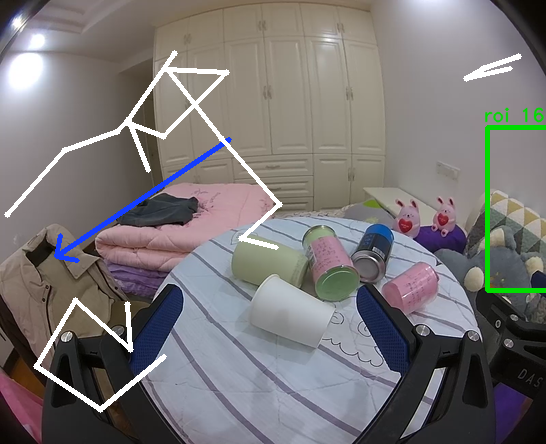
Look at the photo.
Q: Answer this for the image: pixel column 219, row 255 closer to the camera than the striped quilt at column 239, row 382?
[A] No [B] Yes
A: [A]
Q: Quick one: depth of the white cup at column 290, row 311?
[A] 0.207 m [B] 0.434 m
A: [A]
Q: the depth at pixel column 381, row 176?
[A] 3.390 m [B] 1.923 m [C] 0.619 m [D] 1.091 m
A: [B]
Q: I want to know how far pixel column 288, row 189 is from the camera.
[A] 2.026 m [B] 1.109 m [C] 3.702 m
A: [A]
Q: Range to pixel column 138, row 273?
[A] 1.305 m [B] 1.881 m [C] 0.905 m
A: [C]
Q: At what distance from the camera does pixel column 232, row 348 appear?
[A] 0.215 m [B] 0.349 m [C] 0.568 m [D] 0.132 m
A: [A]
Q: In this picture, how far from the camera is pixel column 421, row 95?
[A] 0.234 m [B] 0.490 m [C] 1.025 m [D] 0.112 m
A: [C]
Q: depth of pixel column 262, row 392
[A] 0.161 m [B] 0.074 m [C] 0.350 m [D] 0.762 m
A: [A]
